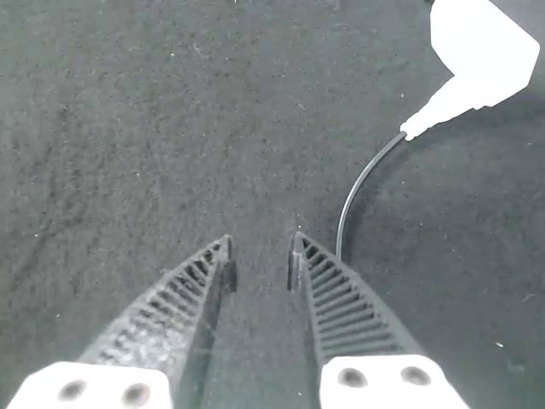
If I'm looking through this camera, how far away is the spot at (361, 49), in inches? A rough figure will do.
around 8 in
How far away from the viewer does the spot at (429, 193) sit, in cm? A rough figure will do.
around 18 cm
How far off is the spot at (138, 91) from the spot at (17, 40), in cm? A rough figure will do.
around 9 cm
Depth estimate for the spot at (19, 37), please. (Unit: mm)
around 226 mm
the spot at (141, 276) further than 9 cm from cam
yes
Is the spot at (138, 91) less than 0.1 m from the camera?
no
